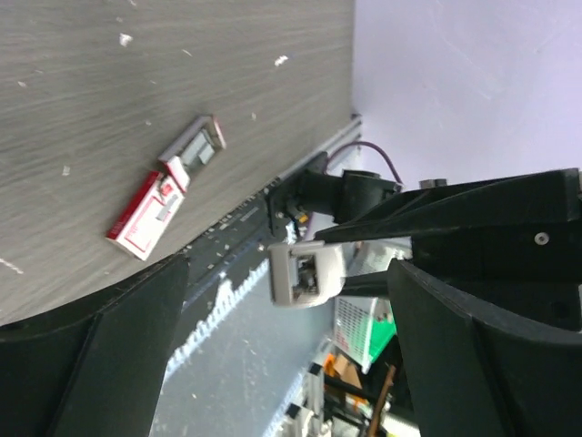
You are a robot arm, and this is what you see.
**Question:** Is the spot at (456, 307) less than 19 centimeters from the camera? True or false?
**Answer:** True

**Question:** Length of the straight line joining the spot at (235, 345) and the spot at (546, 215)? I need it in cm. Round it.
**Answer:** 43

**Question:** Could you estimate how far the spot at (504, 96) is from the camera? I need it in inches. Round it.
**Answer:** 25

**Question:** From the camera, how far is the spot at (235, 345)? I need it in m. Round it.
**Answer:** 0.50

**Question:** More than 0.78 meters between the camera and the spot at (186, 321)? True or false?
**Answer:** False

